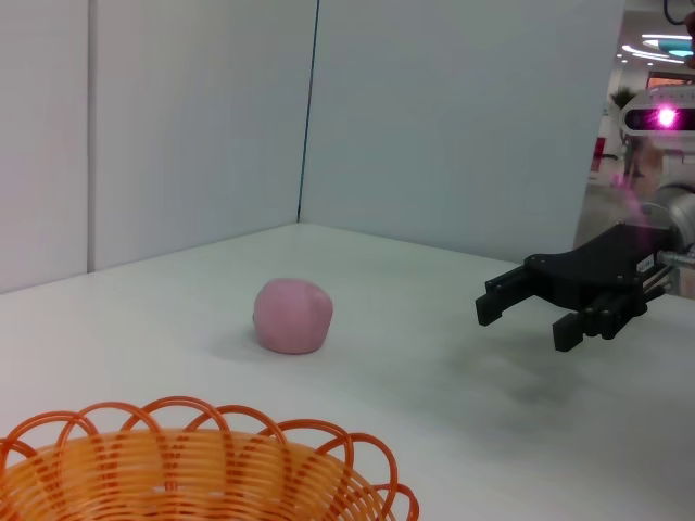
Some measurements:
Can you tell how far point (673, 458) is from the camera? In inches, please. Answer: 14.8in or so.
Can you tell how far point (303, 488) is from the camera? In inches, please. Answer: 11.5in or so.
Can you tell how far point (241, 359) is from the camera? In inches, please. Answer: 17.6in or so.
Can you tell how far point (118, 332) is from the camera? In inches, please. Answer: 18.6in or so.
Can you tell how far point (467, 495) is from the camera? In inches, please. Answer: 12.7in or so.
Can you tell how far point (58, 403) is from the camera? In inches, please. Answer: 14.6in or so.
